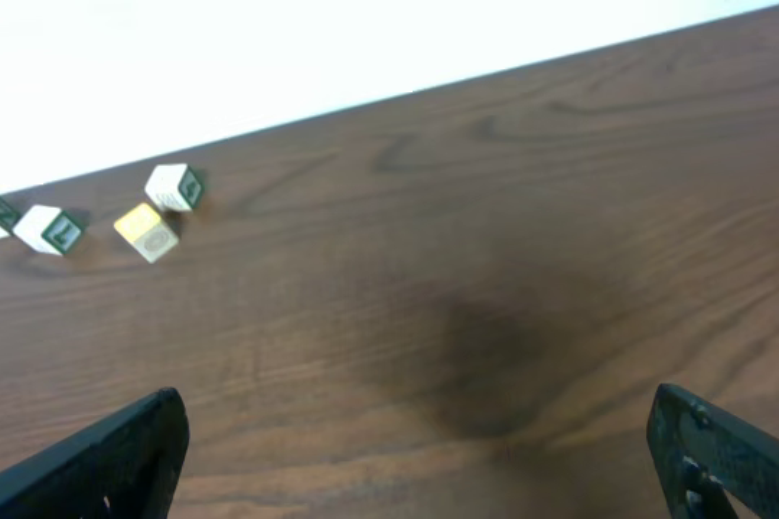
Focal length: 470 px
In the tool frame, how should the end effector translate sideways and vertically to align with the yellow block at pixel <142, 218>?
21.4 cm left / 5.5 cm down
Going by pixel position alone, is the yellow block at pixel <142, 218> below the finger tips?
No
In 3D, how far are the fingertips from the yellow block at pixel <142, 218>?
Approximately 35.5 cm
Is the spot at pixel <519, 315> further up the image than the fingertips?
Yes
